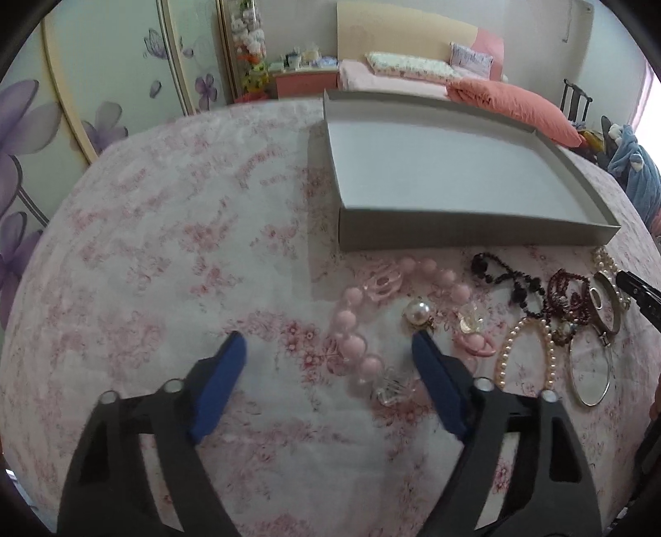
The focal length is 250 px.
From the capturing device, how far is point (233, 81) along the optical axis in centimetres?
155.2

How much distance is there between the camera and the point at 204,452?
0.088 metres

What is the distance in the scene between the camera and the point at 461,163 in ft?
0.682

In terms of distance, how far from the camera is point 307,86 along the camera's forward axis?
145.6cm

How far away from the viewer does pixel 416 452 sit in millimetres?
90

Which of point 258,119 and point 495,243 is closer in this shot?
point 495,243

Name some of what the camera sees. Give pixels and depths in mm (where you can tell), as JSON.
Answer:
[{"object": "small pink pearl bracelet", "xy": [524, 351]}, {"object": "pink bead necklace", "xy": [355, 342]}, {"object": "empty grey tray", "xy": [475, 235], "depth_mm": 142}, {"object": "silver bangle", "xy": [590, 380]}]

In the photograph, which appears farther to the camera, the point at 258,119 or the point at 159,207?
the point at 258,119

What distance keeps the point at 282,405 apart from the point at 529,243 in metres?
0.200

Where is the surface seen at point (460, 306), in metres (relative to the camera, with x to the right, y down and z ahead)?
(0.075, 0.021, 0.131)

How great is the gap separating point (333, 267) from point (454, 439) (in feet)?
0.378

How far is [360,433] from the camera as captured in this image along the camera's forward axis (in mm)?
97

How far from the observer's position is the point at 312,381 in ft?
0.364

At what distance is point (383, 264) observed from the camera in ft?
0.482

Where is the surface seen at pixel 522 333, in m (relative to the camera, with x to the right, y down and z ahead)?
(0.118, 0.039, 0.119)

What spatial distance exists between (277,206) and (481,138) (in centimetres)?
26.9

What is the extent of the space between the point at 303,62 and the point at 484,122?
1.794 m
